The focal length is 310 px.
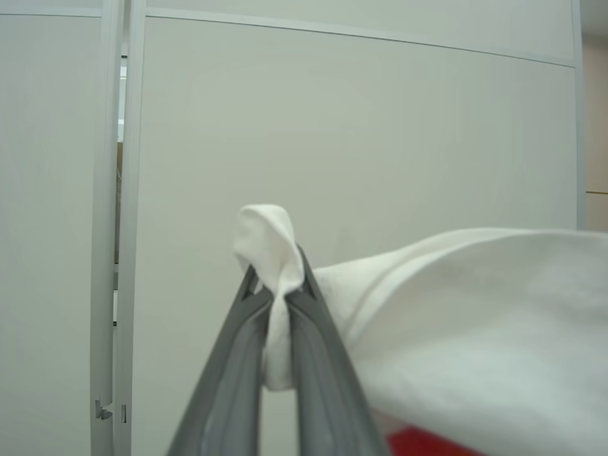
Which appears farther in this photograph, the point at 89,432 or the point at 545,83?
the point at 545,83

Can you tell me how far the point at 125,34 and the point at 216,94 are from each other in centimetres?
20.9

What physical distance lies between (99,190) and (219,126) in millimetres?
264

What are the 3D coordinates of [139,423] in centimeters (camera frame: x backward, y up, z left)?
(-55.8, -37.5, 31.3)

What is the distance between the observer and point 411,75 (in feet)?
2.256

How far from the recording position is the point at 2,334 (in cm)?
52.0

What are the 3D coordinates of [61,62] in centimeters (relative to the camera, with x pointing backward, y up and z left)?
(-53.6, 31.9, 46.2)

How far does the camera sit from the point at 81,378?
54.8 cm

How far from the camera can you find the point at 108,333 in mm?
563

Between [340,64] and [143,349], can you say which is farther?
[340,64]

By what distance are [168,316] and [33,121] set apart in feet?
1.490

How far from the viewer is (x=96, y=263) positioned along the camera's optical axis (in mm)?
559

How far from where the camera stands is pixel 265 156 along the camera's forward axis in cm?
62.0

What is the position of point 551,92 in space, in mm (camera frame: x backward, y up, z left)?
(-768, 314, -569)

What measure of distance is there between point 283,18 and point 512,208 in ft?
2.092

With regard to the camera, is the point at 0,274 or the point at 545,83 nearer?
the point at 0,274

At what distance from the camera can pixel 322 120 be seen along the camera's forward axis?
0.645m

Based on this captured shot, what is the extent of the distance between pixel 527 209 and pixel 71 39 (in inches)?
39.94

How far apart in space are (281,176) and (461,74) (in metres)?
0.459

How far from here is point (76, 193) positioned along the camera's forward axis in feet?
1.798

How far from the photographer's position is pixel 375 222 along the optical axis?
664 millimetres
